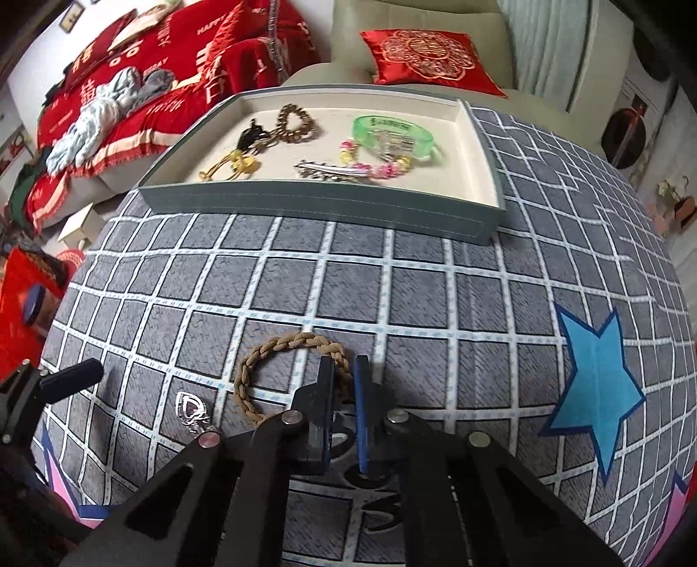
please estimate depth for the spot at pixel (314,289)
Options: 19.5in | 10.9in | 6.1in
6.1in
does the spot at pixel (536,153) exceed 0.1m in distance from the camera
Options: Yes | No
Yes
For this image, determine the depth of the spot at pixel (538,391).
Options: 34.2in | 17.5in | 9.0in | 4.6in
4.6in
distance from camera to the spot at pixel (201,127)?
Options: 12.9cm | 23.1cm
23.1cm
